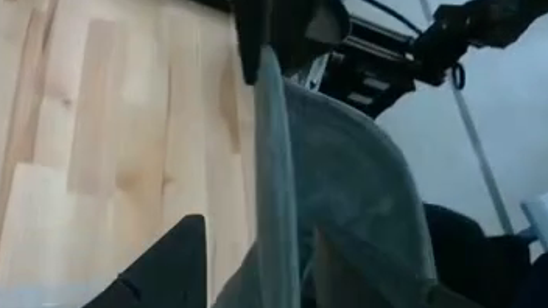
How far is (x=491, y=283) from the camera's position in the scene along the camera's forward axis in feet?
3.286

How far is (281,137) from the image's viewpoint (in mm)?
180

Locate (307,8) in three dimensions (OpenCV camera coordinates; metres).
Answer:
(0.012, -0.054, 0.188)

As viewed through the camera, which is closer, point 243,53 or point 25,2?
point 243,53

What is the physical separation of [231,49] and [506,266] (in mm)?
715

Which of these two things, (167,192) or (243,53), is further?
(167,192)

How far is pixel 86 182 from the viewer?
1.455 feet

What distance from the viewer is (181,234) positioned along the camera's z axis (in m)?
0.094

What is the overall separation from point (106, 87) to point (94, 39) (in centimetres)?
6.7

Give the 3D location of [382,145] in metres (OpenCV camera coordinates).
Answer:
(0.061, -0.005, 0.297)

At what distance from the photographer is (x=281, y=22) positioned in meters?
0.189

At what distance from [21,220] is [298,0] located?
1.055 feet

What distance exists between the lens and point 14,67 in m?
0.464

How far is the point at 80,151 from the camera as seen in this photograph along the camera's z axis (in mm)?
456

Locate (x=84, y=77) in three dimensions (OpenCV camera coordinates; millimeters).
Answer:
(-196, -80, 504)

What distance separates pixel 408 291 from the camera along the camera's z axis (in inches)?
2.93

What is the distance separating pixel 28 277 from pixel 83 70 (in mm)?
227

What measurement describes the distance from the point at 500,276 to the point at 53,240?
0.877 meters

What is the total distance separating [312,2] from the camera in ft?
0.613

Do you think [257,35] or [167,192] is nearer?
[257,35]
